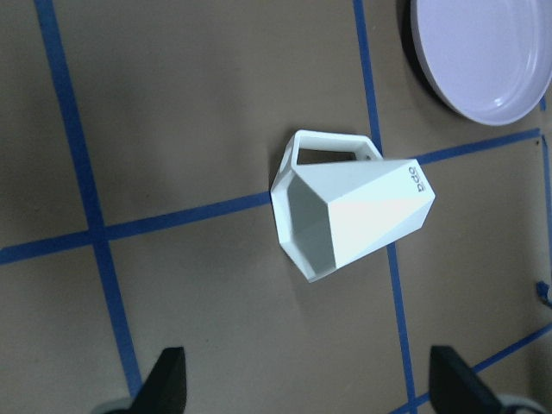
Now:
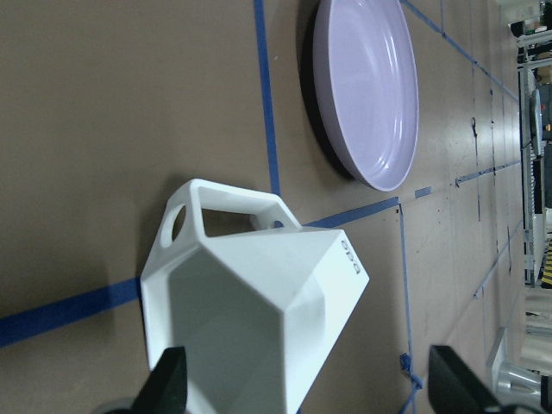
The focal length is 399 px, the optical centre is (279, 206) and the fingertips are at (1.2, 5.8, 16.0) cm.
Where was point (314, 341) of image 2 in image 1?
[358, 226]
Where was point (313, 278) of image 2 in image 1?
[361, 189]
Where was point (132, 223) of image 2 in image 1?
[265, 159]
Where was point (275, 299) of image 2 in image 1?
[324, 198]
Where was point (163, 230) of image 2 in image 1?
[282, 162]
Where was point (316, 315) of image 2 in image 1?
[361, 211]
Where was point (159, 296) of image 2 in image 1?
[282, 201]
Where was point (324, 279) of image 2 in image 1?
[374, 191]
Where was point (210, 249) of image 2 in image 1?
[296, 171]
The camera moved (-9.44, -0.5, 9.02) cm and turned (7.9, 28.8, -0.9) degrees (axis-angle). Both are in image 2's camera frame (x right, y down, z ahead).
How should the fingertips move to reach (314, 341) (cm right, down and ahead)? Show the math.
Same point in image 1: (358, 226)
Lens distortion: small
Without the rotation = (358, 226) rotated by (-7.9, -28.8, 0.9) degrees = (151, 284)
Parallax in x = 151 - 314 = -163 px
Pixels from centre = 151 - 279 = -128 px
Depth = (focal length × move right - pixels from centre × move ahead) / parallax = (399 × (-9.44) - (-128) × 9.02) / (-163) = (-3766.56 - (-1154.56)) / (-163) = -2612 / (-163) = 16.0 cm
Right of the camera = (x - centre x) × depth / focal length = (314 - 279) × 16.0 / 399 = 1.4 cm
Down from the camera = (y - centre y) × depth / focal length = (341 - 206) × 16.0 / 399 = 5.4 cm
From the fingertips = (right, down, depth) - fingertips = (1.4, 5.4, 16.0) - (1.2, 5.8, 16.0) = (0.2, -0.4, 0.0) cm
If I closed now, would that point be between the fingertips? yes
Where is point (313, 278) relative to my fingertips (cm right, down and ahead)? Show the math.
Same point in image 1: (361, 189)
Lens distortion: small
Without the rotation = (361, 189) rotated by (-7.9, -28.8, 0.9) degrees = (155, 245)
Parallax in x = 155 - 313 = -158 px
Pixels from centre = 155 - 279 = -124 px
Depth = (focal length × move right - pixels from centre × move ahead) / parallax = (399 × (-9.44) - (-124) × 9.02) / (-158) = (-3766.56 - (-1118.48)) / (-158) = -2648.08 / (-158) = 16.8 cm
Right of the camera = (x - centre x) × depth / focal length = (313 - 279) × 16.8 / 399 = 1.4 cm
Down from the camera = (y - centre y) × depth / focal length = (278 - 206) × 16.8 / 399 = 3.0 cm
From the fingertips = (right, down, depth) - fingertips = (1.4, 3.0, 16.8) - (1.2, 5.8, 16.0) = (0.2, -2.8, 0.8) cm
If I closed now, would that point be between the fingertips? no
